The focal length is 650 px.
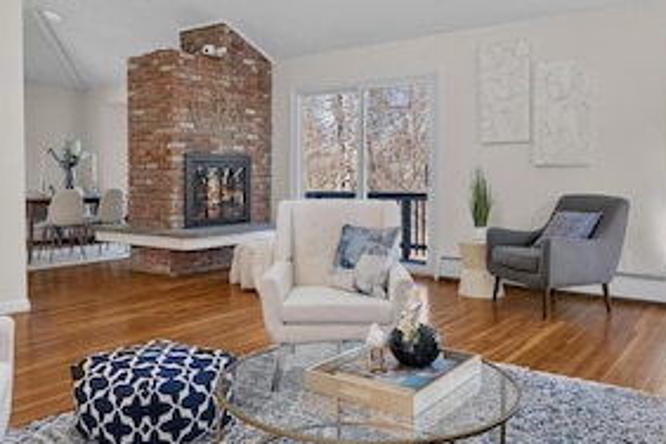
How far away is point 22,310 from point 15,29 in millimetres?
2036

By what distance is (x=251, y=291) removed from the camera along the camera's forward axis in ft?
18.8

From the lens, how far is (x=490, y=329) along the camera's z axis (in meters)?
4.42

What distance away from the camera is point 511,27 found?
566cm

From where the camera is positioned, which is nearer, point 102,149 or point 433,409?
point 433,409

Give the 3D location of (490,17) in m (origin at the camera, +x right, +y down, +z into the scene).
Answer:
(1.40, -1.84, 5.63)

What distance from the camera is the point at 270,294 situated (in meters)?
3.19

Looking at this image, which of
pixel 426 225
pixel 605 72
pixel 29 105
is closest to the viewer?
pixel 605 72

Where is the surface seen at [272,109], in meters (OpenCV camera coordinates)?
(-0.71, -1.34, 7.48)

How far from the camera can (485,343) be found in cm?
409

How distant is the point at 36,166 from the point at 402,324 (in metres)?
8.59

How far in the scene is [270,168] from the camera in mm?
7546

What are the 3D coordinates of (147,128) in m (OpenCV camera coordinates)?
(-1.94, -1.00, 6.65)

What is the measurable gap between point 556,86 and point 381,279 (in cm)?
302

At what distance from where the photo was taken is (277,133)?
749cm

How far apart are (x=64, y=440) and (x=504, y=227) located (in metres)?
4.13

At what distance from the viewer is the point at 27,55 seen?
27.5 ft

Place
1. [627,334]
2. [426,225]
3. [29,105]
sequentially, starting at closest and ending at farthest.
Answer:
[627,334] < [426,225] < [29,105]

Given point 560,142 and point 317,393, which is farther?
point 560,142

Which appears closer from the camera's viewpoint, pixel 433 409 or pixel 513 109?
pixel 433 409

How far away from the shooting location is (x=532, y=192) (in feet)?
18.6

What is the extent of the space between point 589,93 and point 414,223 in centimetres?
223

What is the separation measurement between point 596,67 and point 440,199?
6.09ft
